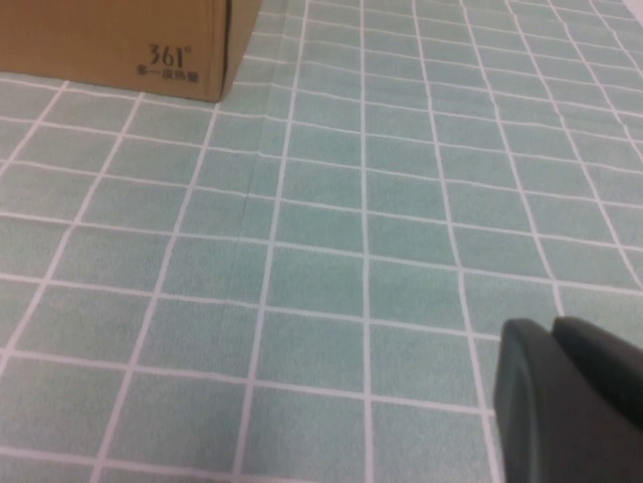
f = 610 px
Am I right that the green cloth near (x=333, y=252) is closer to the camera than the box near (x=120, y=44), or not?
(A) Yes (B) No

A

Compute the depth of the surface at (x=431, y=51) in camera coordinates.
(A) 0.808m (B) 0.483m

B

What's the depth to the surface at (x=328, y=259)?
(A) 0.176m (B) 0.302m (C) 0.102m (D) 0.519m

B

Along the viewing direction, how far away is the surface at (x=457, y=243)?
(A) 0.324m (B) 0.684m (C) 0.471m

A

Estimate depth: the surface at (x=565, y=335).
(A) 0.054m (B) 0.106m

B

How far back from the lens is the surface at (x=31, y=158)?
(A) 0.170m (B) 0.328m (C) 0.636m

B

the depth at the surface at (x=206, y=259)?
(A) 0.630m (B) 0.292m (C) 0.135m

B

